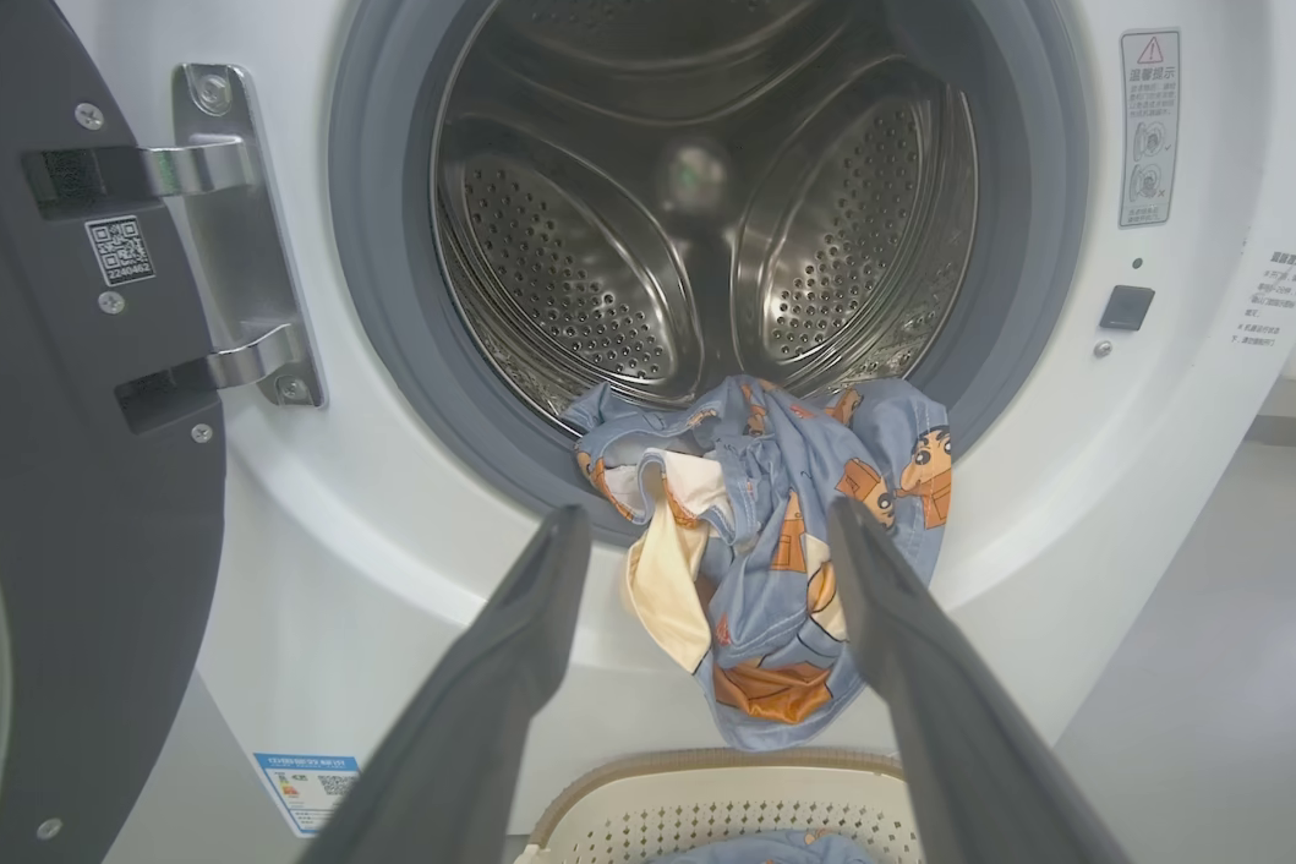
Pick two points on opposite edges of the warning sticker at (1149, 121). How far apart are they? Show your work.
Physical size ≈ 8.0 cm
Edge pixels: (1149, 224), (1150, 32)
Apparent size = √((1150 - 1149)² + (224 - 32)²) = 192 px
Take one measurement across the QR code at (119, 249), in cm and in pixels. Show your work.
Physical size ≈ 2.0 cm
Edge pixels: (109, 219), (131, 281)
Apparent size = √((131 - 109)² + (281 - 219)²) = 66 px
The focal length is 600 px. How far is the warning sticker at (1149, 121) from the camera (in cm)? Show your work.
Distance = focal length · physical size / apparent size = 600 · 8.0 / 192 = 25.0 cm
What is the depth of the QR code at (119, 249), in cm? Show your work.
Distance = focal length · physical size / apparent size = 600 · 2.0 / 66 = 18.2 cm
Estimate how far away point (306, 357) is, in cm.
26.6
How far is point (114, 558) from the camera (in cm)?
20.0
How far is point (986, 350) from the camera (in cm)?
30.7
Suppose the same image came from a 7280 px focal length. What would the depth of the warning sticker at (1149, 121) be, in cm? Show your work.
Distance = focal length · physical size / apparent size = 7280 · 8.0 / 192 = 303.3 cm
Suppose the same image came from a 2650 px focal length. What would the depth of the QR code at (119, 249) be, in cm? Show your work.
Distance = focal length · physical size / apparent size = 2650 · 2.0 / 66 = 80.3 cm
